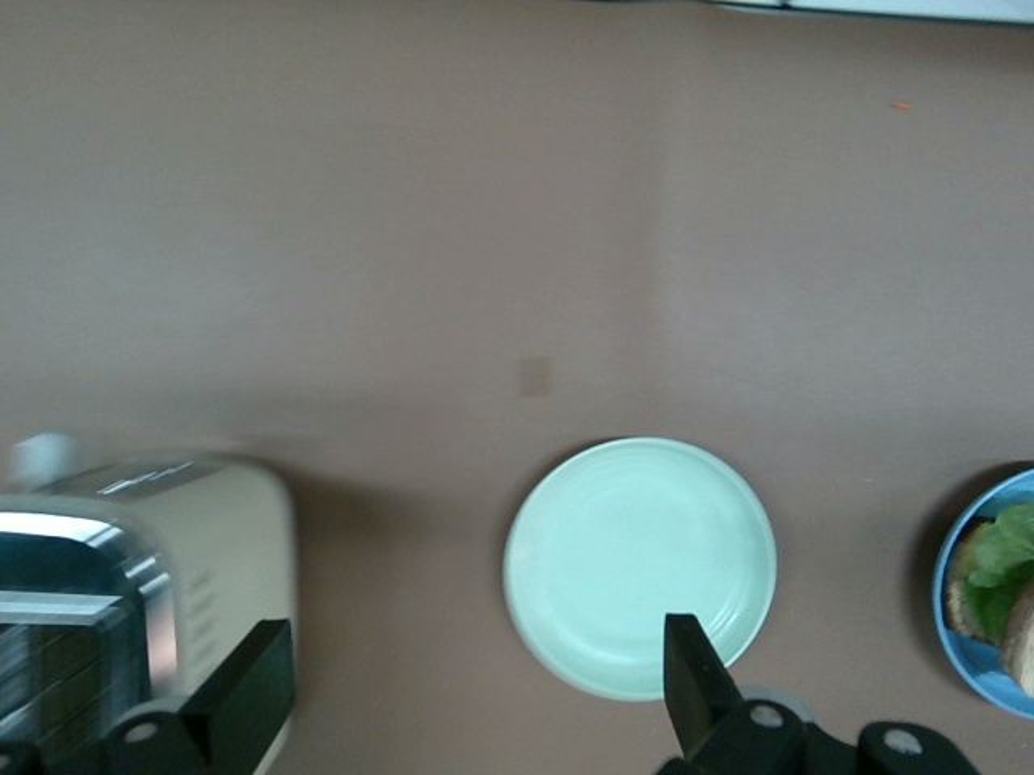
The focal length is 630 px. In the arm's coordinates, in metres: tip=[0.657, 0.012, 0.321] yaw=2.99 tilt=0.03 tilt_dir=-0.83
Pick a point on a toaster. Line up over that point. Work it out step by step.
Toaster: pixel (141, 565)
Going straight down, the gripper lands at: (519, 446)
Offset right in the picture: about -0.182 m
Offset up in the picture: about -0.029 m
Picture right, in the arm's axes = (cos(yaw), sin(yaw)) = (cos(2.99), sin(2.99)) = (-0.989, 0.151)
Picture up, in the arm's axes = (-sin(yaw), cos(yaw)) = (-0.151, -0.989)
Move = offset right * picture right + offset up * picture up = -0.182 * (-0.989, 0.151) + (-0.029) * (-0.151, -0.989) = (0.184, 0.001) m
New position = tip + move = (0.657, 0.012) + (0.184, 0.001) = (0.841, 0.013) m
Length of the move = sqrt(0.184^2 + 0.001^2) = 0.184 m
Lined up to begin with (within 0.02 m)? 0.184 >= 0.02, so no
